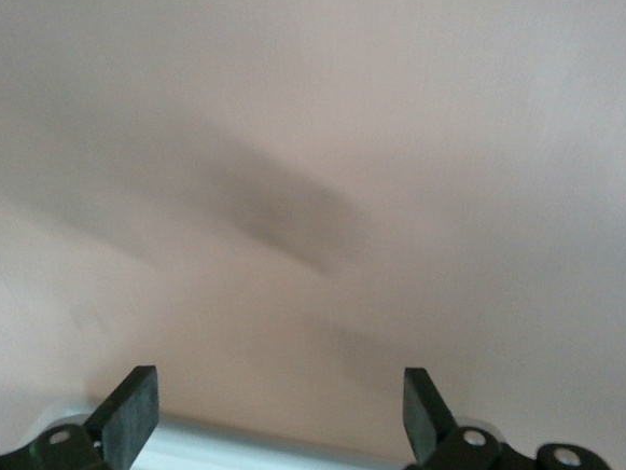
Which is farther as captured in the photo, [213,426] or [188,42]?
[213,426]

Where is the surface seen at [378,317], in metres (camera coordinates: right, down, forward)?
(0.038, 0.048, 0.243)

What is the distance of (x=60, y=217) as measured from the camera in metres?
0.228

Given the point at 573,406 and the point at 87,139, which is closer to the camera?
the point at 87,139

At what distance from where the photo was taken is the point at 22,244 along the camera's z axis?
23.8 cm

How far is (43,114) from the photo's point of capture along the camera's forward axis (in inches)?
7.99

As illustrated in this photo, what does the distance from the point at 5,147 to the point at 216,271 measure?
126 mm

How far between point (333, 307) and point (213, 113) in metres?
0.124

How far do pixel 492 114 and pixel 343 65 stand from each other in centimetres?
7.1

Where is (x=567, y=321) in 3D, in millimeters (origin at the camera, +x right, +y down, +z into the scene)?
(143, 49, 235)

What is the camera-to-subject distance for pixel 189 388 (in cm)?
27.9

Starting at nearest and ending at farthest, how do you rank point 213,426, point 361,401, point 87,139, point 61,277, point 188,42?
point 188,42 < point 87,139 < point 61,277 < point 361,401 < point 213,426

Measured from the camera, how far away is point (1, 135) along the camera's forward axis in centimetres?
20.9

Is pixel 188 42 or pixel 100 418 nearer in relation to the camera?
pixel 100 418

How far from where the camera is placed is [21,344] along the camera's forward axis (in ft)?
0.896

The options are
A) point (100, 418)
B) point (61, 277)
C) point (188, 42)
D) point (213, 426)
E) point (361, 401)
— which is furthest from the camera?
point (213, 426)

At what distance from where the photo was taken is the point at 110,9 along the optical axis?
0.590 feet

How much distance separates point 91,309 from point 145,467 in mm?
115

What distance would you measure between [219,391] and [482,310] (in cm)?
17.5

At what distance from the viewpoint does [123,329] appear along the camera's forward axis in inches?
10.28

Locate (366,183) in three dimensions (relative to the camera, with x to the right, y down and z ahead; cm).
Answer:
(2.7, -2.5, 20.7)

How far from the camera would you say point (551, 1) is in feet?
0.547

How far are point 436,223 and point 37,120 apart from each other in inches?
8.18
